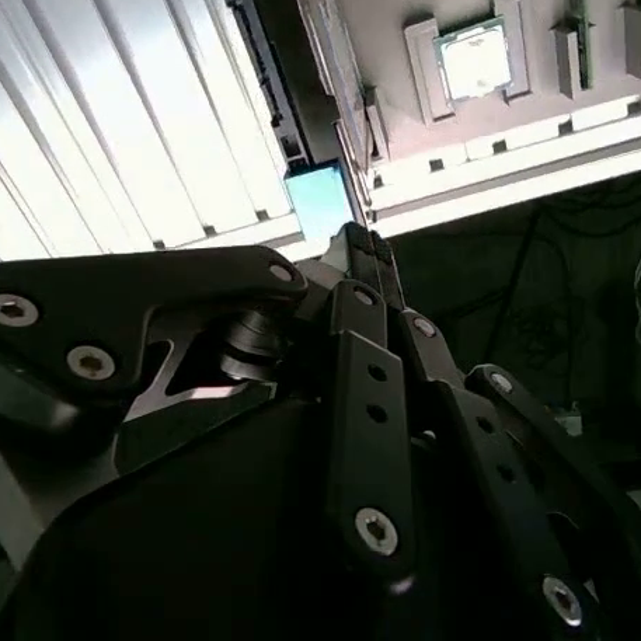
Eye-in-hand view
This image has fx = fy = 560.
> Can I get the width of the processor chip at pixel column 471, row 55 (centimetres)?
Roughly 3.5 centimetres.
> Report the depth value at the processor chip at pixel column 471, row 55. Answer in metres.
I'd say 0.299 metres.
